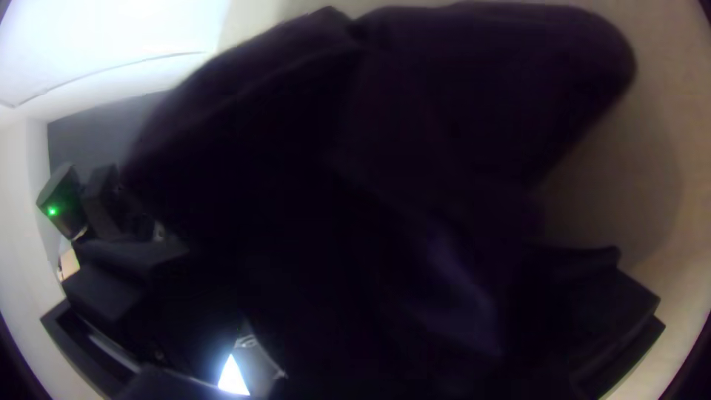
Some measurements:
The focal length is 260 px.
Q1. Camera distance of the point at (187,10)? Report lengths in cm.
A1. 54.2

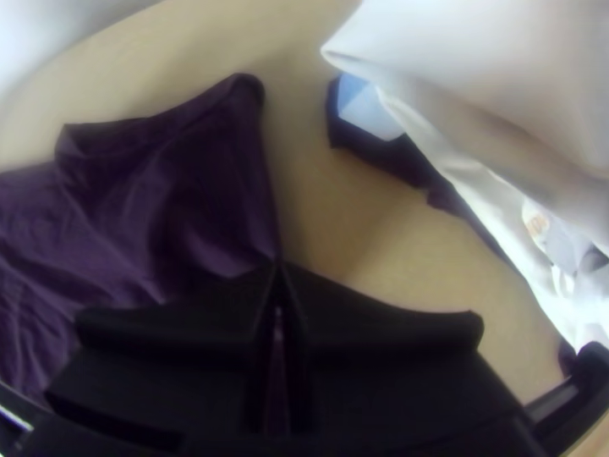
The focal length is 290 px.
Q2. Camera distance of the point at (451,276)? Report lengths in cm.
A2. 15.6

